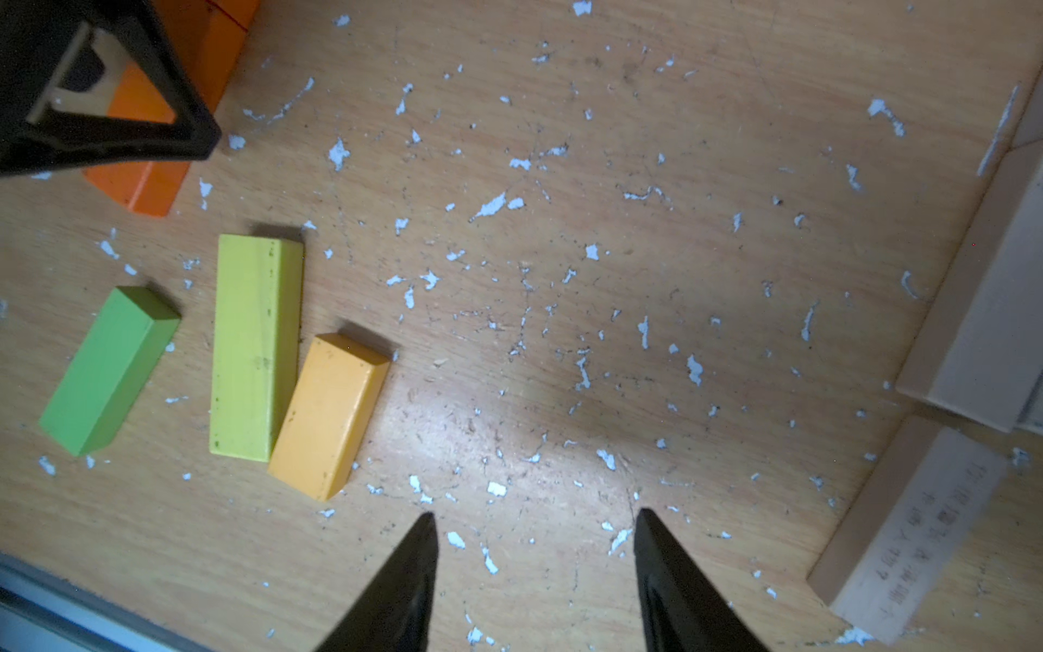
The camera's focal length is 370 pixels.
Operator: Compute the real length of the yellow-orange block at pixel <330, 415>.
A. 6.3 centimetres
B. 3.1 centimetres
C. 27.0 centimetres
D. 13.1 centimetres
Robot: A
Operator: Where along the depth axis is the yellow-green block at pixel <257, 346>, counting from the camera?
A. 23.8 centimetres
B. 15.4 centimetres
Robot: B
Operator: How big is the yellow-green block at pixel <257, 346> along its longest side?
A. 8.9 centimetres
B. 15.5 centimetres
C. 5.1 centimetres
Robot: A
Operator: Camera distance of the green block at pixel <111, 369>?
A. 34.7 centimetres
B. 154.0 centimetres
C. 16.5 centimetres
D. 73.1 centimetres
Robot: C
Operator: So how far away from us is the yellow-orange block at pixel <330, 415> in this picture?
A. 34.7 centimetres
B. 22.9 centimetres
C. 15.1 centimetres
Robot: C
